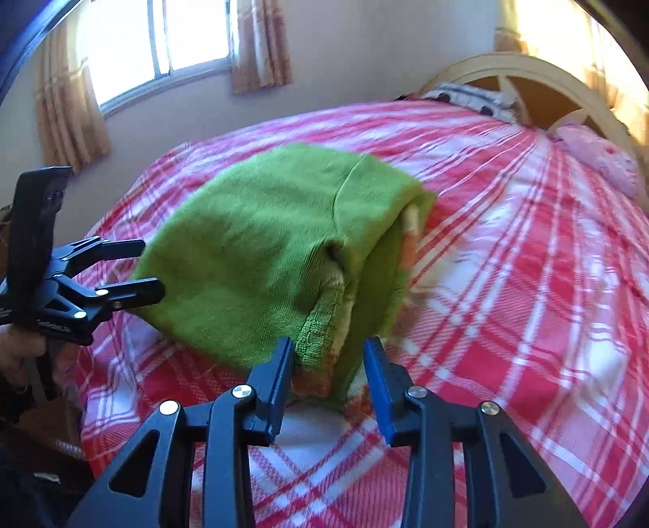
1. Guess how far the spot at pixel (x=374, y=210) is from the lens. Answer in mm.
Approximately 164 millimeters.
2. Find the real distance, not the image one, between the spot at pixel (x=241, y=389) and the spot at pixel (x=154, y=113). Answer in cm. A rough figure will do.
Roughly 153 centimeters.
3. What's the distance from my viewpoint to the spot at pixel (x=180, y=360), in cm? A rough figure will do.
14 centimeters, roughly.
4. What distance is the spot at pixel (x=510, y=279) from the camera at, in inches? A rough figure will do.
It's 6 inches away.
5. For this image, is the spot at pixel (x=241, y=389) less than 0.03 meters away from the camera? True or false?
false
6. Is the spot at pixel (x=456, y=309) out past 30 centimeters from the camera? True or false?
false
